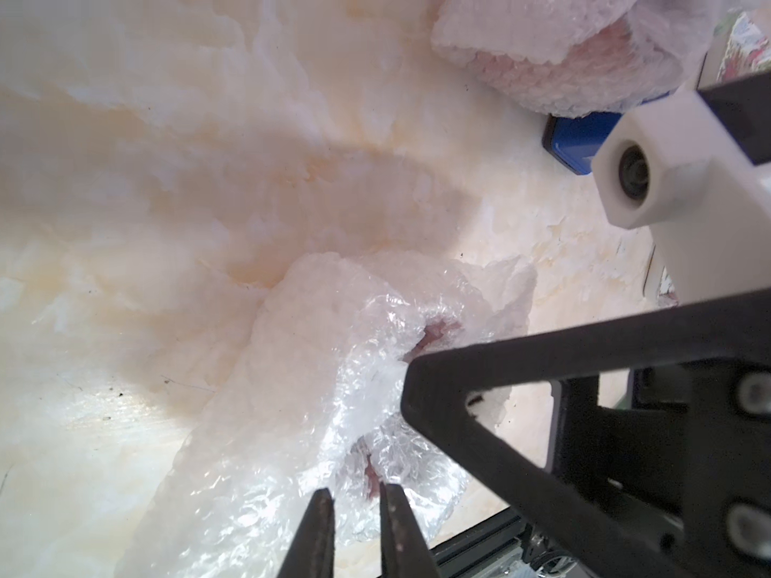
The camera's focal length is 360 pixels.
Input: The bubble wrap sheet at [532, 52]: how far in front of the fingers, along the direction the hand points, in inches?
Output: 4.4 in
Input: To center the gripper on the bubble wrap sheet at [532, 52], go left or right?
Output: right
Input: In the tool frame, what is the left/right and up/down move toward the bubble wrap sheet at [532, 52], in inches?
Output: right 2.9 in, then up 4.3 in
